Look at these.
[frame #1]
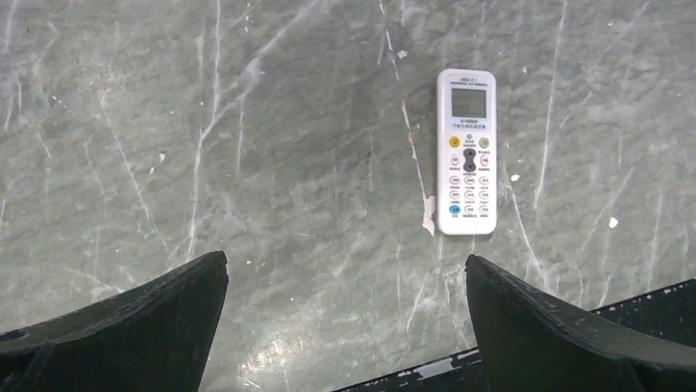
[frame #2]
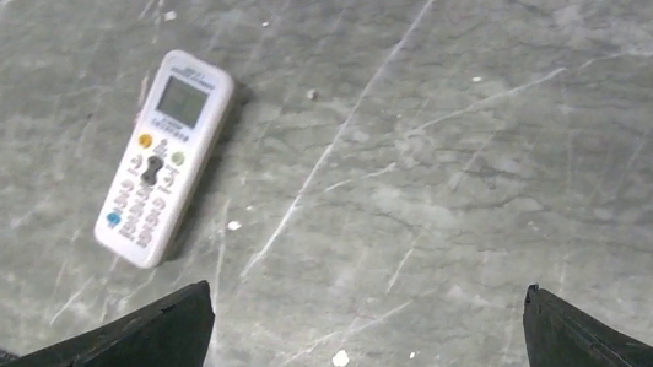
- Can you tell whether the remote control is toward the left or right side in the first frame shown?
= right
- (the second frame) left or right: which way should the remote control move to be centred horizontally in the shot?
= right
